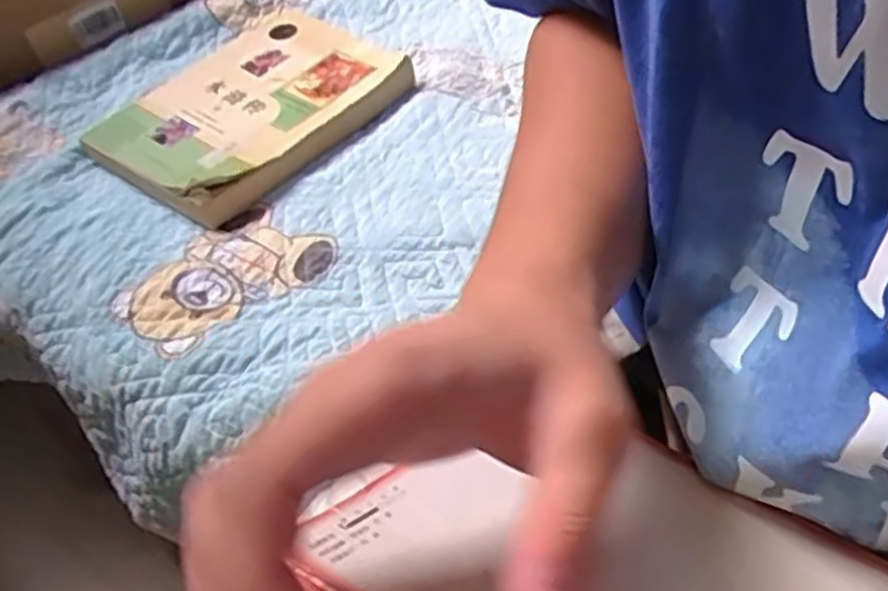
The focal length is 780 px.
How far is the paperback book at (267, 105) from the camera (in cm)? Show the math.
Edge pixels: (80, 139), (412, 67)
True span ≈ 29.8 cm
Apparent span = √((412 - 80)² + (139 - 67)²) = 340 px
Distance = focal length × true span / apparent span = 780 × 29.8 / 340 = 68.4 cm
